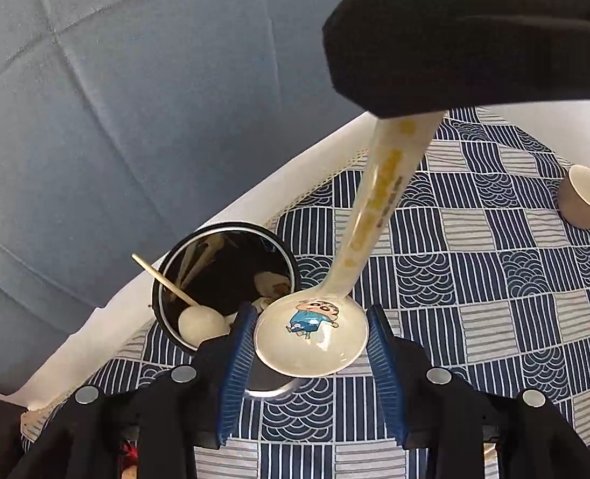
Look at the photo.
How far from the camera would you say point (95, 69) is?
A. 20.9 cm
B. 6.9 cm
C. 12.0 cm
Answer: A
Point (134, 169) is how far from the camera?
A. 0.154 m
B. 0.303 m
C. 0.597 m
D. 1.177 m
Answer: B
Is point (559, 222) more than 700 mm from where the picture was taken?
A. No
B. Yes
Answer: A
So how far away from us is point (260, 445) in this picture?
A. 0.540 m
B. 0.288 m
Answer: B
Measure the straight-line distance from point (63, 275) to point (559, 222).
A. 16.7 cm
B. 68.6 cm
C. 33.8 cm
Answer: B
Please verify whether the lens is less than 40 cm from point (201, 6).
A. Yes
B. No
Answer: A
